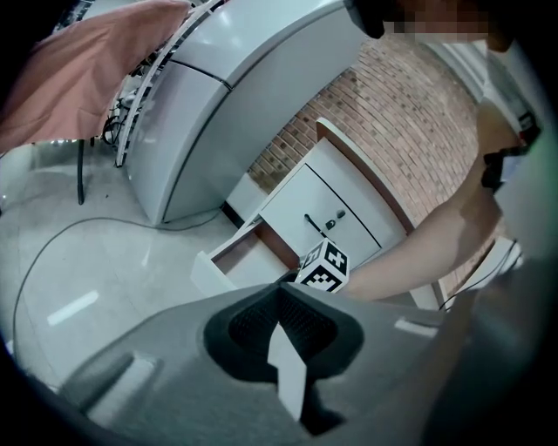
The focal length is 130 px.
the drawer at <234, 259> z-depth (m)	0.42
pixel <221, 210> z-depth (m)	1.02
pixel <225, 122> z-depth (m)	0.40
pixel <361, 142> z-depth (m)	0.69
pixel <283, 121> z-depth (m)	0.69
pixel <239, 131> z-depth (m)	0.51
